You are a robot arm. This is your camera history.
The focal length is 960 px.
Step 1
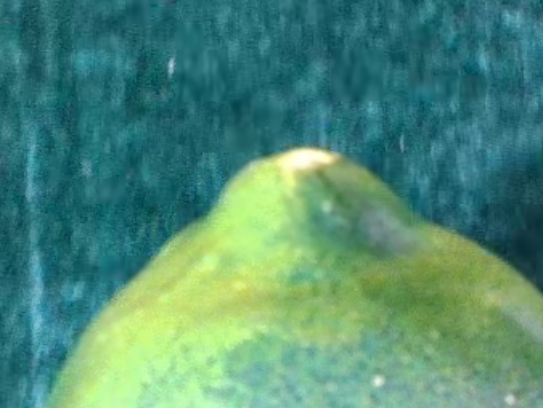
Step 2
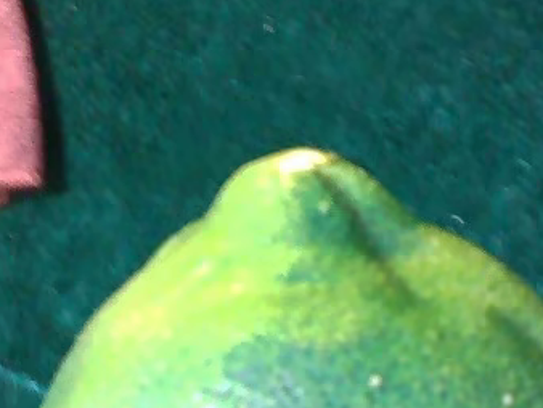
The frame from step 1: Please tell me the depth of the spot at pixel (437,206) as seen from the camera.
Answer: Roughly 21.7 cm from the viewpoint.
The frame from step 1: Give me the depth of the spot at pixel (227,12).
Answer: The camera is 20.2 cm from the spot at pixel (227,12).
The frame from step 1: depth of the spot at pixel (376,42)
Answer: About 20.4 cm.
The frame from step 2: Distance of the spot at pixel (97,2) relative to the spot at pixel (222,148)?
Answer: Roughly 5.9 cm.
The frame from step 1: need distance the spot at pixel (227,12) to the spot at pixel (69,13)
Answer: About 3.3 cm apart.
